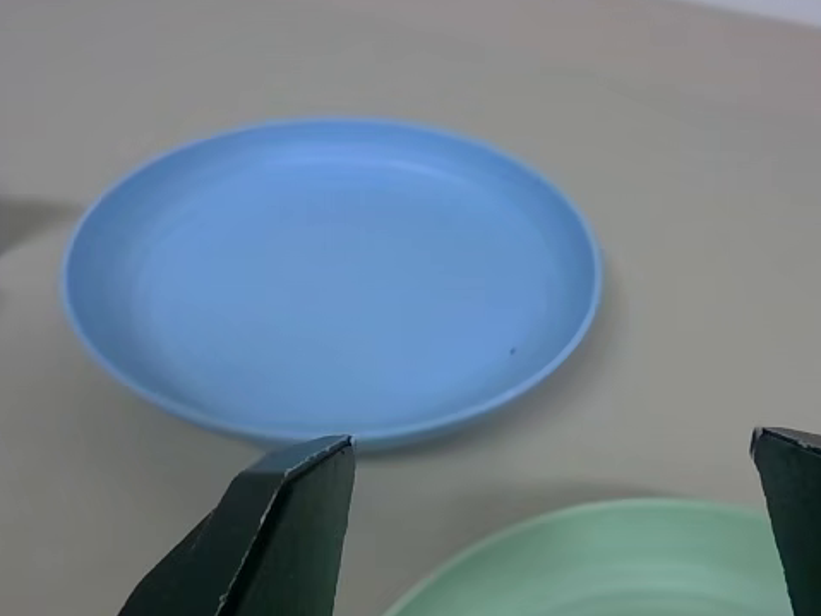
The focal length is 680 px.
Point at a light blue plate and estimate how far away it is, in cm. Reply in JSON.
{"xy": [372, 282], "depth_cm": 25.6}
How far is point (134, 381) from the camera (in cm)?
19.1
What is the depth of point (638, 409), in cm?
22.6
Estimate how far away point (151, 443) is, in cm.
20.1
